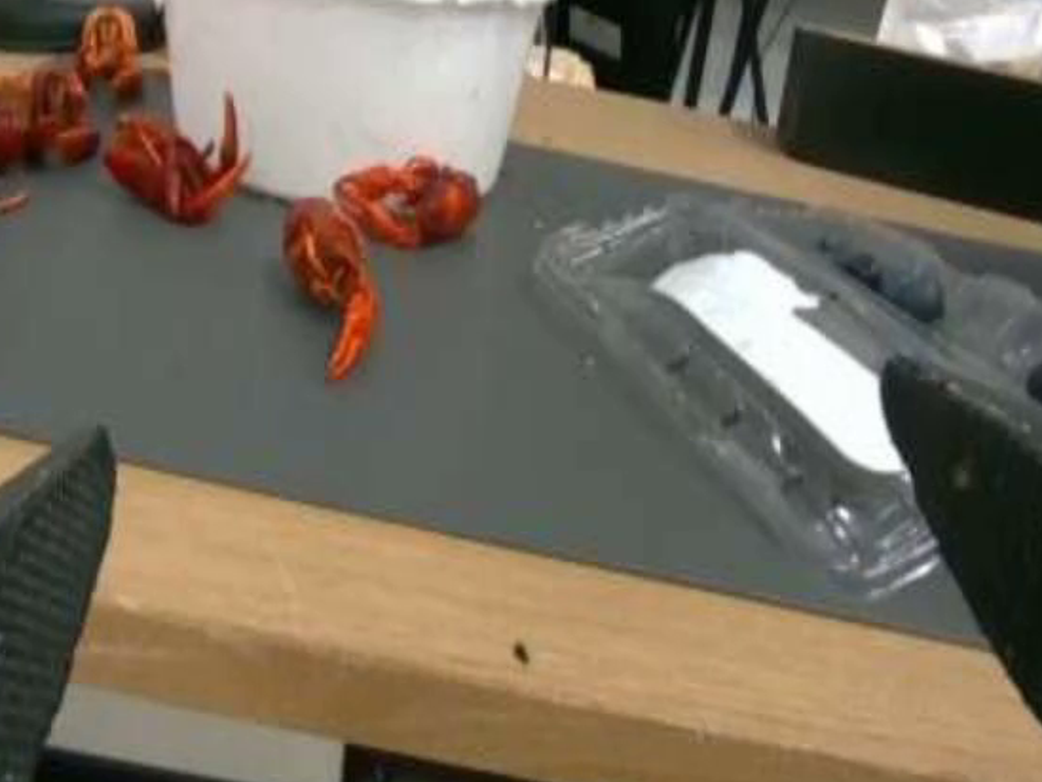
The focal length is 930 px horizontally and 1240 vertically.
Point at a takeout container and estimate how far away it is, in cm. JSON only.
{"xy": [361, 42], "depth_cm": 42.7}
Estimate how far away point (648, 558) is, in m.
0.279
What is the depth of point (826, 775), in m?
0.231
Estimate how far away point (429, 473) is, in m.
0.300
